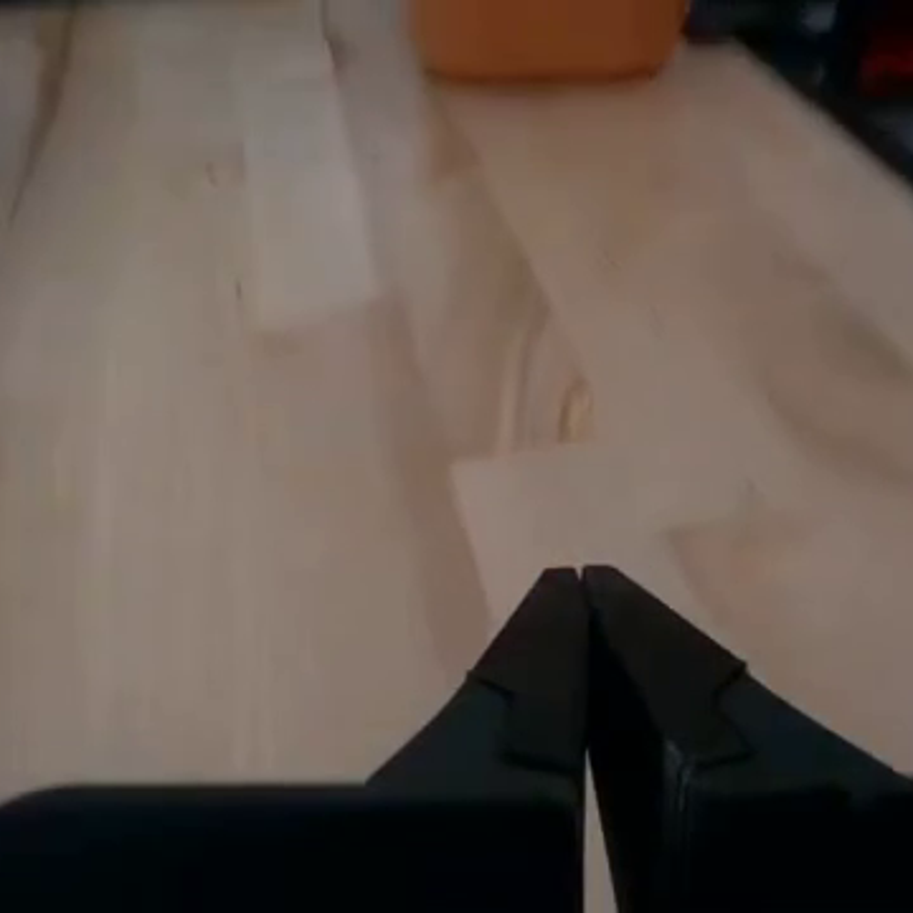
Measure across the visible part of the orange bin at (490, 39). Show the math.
Actual span ≈ 11.7 cm
Edges: (417, 40), (675, 40)
Apparent span = 675 − 417 = 258 px
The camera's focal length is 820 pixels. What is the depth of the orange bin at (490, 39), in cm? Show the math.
Depth = focal length × actual span / apparent span = 820 × 11.7 / 258 = 37.2 cm
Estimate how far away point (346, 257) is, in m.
0.287
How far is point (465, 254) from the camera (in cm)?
28.6
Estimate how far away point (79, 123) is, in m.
0.369
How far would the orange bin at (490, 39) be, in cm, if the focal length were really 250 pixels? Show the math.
Depth = focal length × actual span / apparent span = 250 × 11.7 / 258 = 11.3 cm
